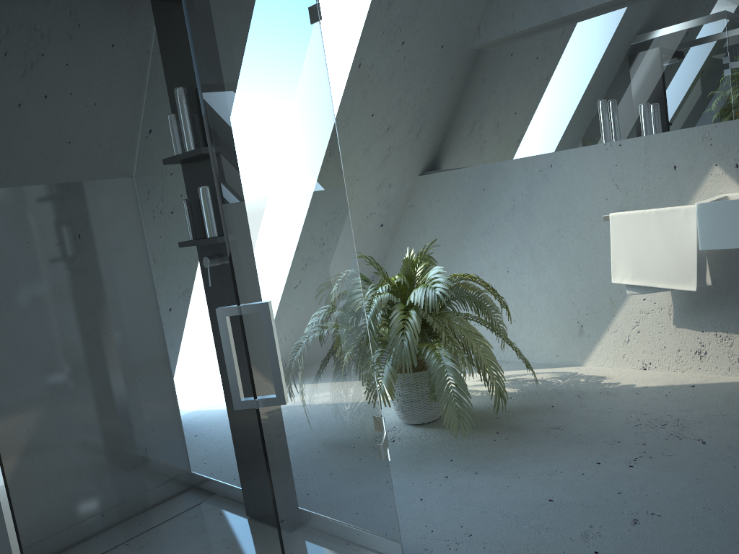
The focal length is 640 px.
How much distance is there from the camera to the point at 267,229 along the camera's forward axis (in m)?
1.06

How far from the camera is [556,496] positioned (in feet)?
7.35

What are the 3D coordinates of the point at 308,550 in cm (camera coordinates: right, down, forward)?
(-10, 45, 104)

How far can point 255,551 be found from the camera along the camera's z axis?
220 centimetres

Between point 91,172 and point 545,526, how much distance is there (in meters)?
2.12

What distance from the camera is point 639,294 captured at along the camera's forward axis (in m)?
3.21

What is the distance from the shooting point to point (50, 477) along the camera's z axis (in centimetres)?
241

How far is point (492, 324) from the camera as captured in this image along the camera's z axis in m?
3.20

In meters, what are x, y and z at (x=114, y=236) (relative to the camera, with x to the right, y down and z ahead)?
(-1.04, -0.16, 2.61)

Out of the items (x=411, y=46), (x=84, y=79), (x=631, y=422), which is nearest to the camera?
(x=84, y=79)

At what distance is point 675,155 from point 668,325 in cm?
86

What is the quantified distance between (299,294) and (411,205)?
10.4 feet

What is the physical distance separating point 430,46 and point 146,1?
170cm

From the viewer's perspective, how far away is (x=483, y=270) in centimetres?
400

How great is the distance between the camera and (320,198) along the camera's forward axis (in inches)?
58.4

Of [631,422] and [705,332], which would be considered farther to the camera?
[705,332]

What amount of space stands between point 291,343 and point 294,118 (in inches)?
19.8

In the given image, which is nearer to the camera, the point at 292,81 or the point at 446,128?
the point at 292,81

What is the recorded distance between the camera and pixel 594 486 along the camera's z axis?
2270 mm

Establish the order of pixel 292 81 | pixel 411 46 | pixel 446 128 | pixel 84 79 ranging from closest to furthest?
pixel 292 81
pixel 84 79
pixel 411 46
pixel 446 128

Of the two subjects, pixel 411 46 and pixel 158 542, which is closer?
pixel 158 542

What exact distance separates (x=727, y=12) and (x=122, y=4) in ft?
8.67

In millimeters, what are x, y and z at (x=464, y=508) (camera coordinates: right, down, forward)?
(335, 817, 2260)
